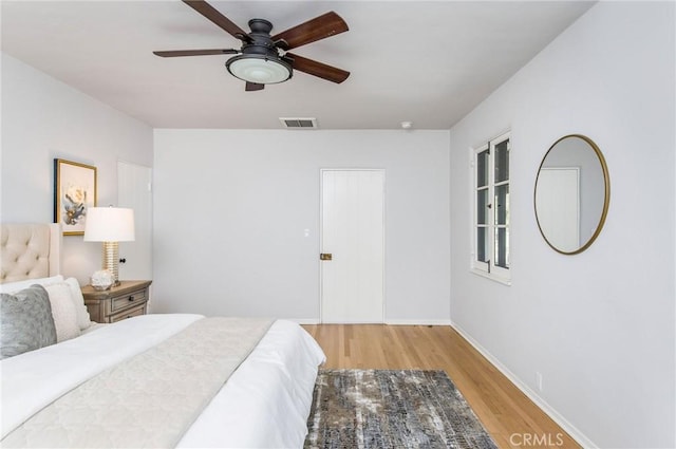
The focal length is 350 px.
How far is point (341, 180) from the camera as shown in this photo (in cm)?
463

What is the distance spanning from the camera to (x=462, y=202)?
422 centimetres

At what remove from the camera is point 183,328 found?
2387mm

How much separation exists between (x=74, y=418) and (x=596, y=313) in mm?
2536

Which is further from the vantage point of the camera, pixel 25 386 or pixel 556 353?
pixel 556 353

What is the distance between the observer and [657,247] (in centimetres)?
160

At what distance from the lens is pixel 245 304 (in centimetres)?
459

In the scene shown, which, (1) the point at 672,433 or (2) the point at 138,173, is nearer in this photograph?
(1) the point at 672,433

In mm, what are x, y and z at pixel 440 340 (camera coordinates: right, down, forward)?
(1177, 1328, 3988)

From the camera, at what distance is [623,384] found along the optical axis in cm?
179

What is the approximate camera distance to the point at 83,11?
204 centimetres

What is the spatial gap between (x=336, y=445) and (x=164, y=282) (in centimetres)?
344

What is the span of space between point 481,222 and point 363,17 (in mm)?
2559

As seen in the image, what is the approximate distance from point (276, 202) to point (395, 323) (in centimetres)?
225

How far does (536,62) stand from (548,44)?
0.61 feet

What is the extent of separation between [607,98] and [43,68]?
13.0ft

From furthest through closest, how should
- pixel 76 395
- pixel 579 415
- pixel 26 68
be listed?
1. pixel 26 68
2. pixel 579 415
3. pixel 76 395

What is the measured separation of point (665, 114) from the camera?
156 cm

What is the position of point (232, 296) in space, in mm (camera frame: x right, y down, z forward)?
(-1383, 945, 4594)

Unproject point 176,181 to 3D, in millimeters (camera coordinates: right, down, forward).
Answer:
(-2115, -569, 4582)

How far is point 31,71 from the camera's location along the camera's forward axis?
2750 mm

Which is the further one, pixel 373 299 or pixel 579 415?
pixel 373 299

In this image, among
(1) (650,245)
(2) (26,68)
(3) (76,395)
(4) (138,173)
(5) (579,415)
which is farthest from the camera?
(4) (138,173)
